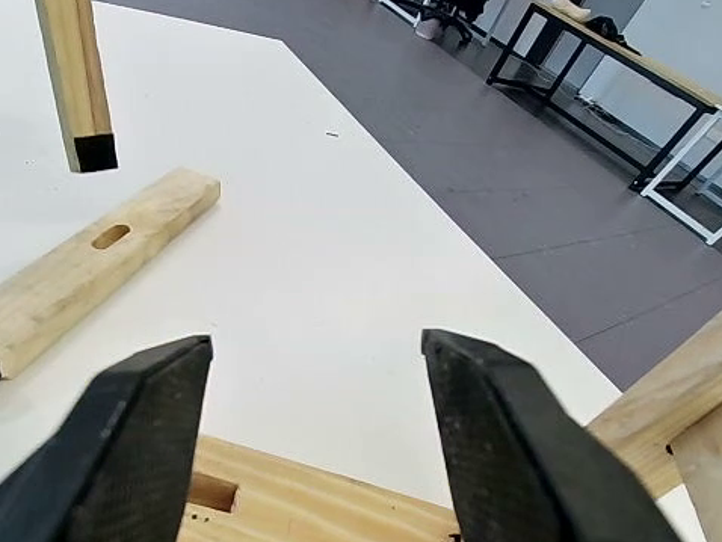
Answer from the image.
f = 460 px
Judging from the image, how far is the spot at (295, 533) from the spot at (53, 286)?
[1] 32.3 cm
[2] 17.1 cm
2
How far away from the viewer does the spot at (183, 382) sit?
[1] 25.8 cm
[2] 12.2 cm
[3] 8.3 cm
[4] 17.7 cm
3
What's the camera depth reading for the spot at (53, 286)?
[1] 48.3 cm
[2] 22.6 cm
2
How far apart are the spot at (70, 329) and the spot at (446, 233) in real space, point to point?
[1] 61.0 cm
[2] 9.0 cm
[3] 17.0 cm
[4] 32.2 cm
4
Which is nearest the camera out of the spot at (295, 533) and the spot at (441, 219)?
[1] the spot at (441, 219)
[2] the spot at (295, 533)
2
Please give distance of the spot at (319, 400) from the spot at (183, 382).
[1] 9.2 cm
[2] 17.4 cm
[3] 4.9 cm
2
